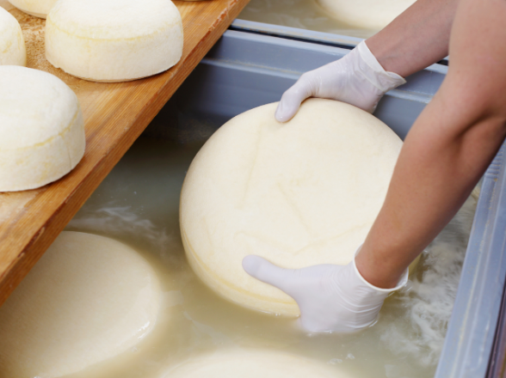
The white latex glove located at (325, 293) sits 0.76 metres from the camera.
